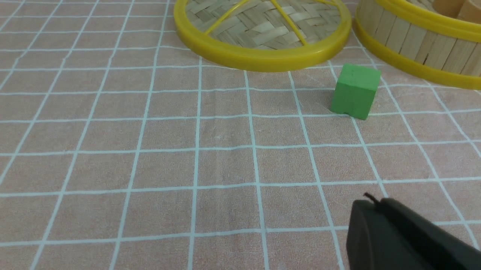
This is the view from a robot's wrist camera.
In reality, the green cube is 3.4cm wide.
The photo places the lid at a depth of 37.6cm.
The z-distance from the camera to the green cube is 29.7cm.
